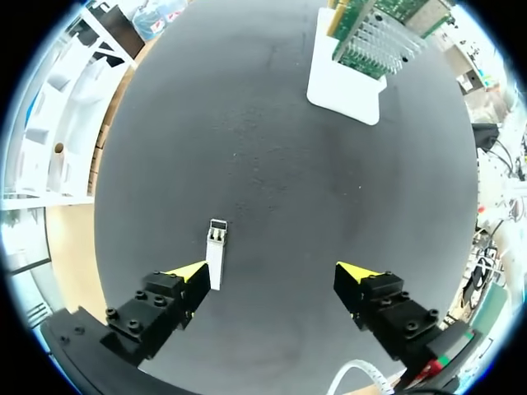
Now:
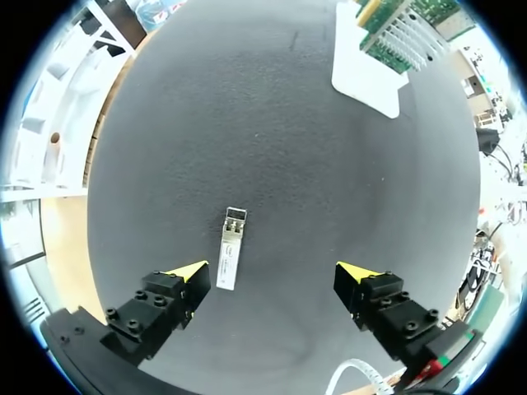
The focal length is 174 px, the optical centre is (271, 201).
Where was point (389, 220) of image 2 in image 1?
[370, 224]
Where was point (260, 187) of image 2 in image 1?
[241, 197]
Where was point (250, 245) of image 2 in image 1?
[234, 251]
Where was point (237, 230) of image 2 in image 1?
[220, 239]
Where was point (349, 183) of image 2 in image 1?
[325, 191]
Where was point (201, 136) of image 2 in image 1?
[190, 154]
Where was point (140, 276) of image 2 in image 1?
[140, 277]
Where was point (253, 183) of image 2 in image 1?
[235, 194]
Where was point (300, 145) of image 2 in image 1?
[277, 158]
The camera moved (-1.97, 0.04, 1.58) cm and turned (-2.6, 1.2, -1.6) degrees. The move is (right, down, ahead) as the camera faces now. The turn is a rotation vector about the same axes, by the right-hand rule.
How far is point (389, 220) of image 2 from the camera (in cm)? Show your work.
Match in image 1: (370, 224)
Lens distortion: too large to triangulate
Depth ~ 14.0 cm
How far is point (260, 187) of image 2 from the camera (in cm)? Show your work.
Match in image 1: (241, 197)
Lens distortion: small
With the camera's turn undone = (241, 197) rotated by (2.6, -1.2, 1.6) degrees = (237, 188)
Parallax in x = 237 - 260 = -23 px
Pixels from centre = 237 - 271 = -34 px
Depth = (focal length * move right - pixels from centre * move ahead) / parallax = (174 * (-1.97) - (-34) * 1.58) / (-23) = (-342.78 - (-53.72)) / (-23) = -289.06 / (-23) = 12.6 cm
